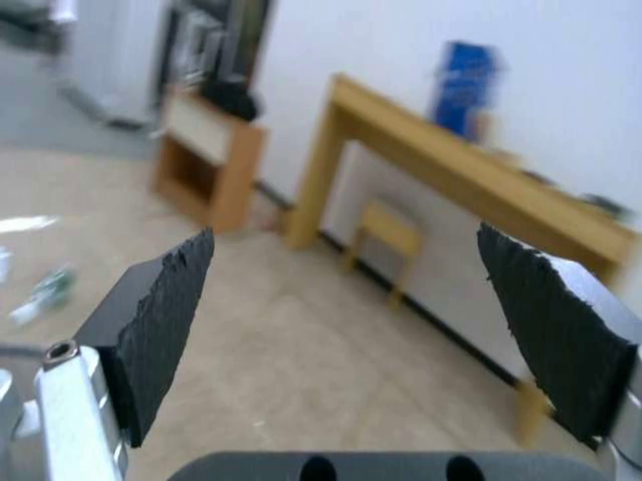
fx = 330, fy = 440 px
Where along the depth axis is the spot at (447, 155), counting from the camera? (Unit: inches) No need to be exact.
The camera is 61 in from the spot at (447, 155).
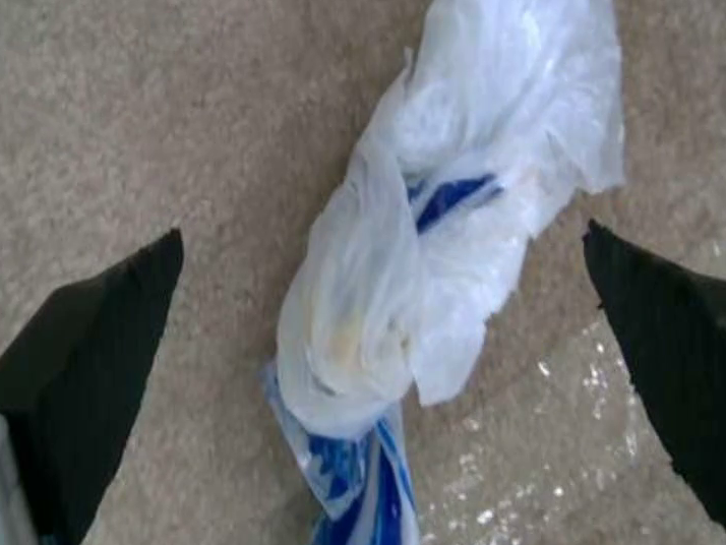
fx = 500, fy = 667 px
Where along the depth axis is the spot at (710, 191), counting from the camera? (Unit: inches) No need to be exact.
The camera is 7 in from the spot at (710, 191).
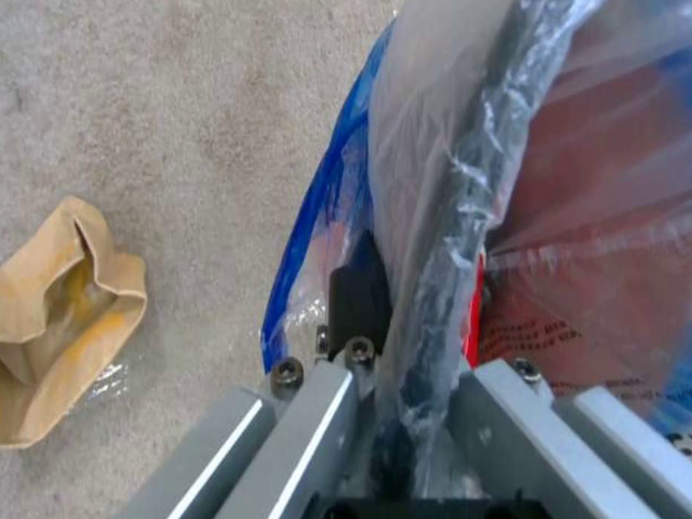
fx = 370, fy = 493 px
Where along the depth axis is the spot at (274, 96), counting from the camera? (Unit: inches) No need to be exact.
The camera is 17 in from the spot at (274, 96).
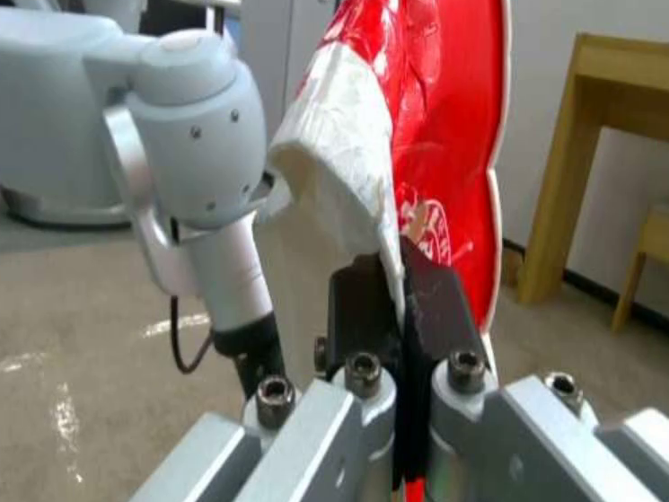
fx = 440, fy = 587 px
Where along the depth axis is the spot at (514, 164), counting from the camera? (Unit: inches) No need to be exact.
The camera is 88 in from the spot at (514, 164).
